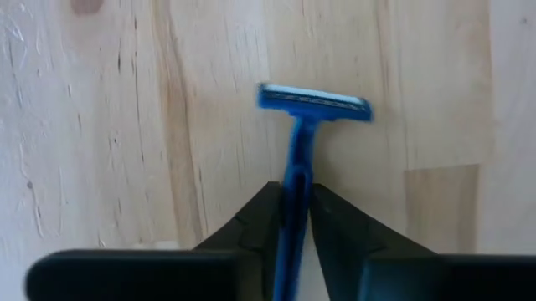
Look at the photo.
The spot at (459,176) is 0cm above the table.
